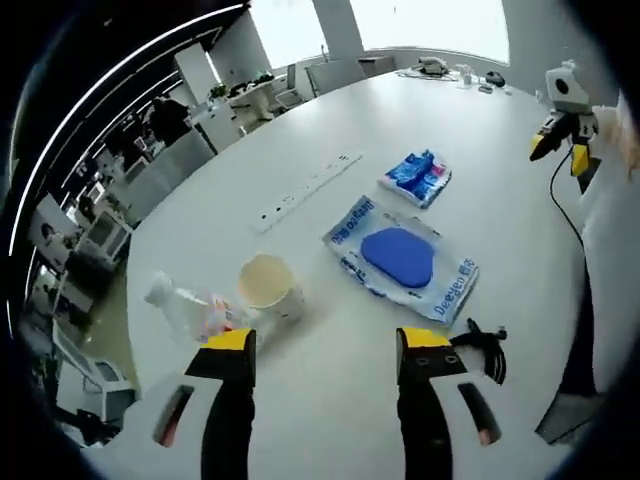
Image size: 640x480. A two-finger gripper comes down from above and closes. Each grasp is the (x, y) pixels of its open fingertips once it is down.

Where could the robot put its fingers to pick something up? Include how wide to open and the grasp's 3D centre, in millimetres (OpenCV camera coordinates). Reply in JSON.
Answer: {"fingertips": [[252, 316], [298, 266]], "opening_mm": 86, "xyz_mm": [-61, 66, 245]}

